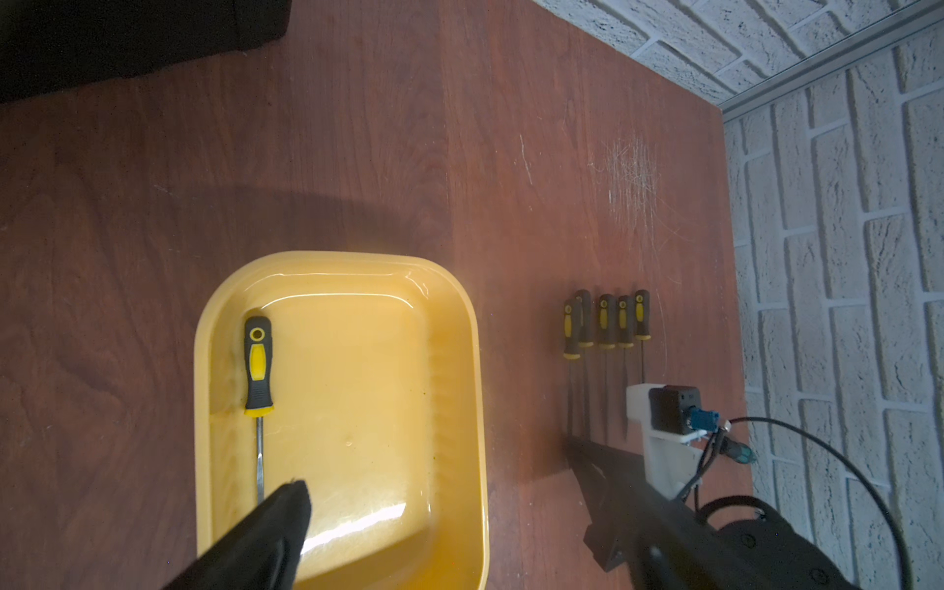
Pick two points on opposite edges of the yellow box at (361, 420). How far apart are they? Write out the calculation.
Actual size ≈ 16.9 cm
Endpoints: (194, 420), (482, 420)
Apparent size = 482 - 194 = 288 px
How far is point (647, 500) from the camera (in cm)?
8.2
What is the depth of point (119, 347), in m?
0.200
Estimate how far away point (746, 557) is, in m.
0.175
